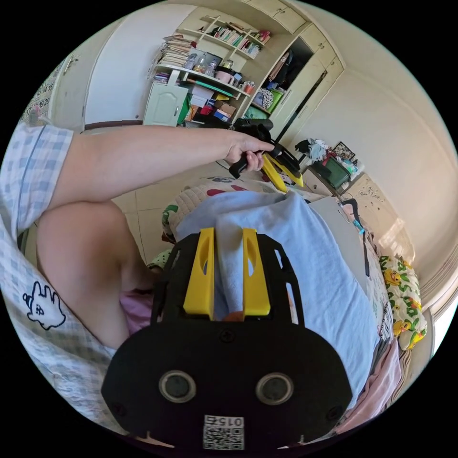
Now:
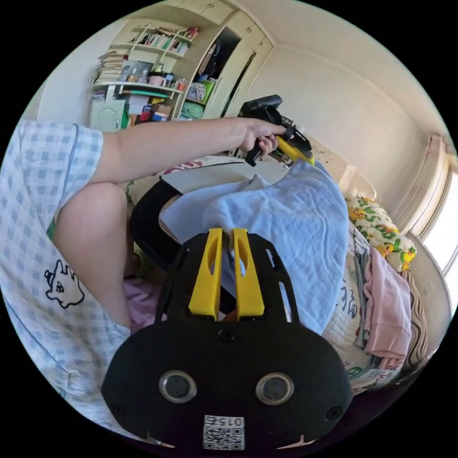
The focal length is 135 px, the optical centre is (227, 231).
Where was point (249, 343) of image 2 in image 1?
on the gripper
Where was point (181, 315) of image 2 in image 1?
on the gripper
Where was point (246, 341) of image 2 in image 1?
on the gripper
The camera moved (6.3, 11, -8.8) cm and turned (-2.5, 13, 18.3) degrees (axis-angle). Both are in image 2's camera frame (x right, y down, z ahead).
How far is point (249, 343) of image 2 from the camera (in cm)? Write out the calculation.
Same point in image 1: it moves with the camera, so can't triangulate
Depth by eye ≈ 4.2 cm
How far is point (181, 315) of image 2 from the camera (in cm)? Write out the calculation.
Same point in image 1: it moves with the camera, so can't triangulate
Depth by eye ≈ 5.5 cm
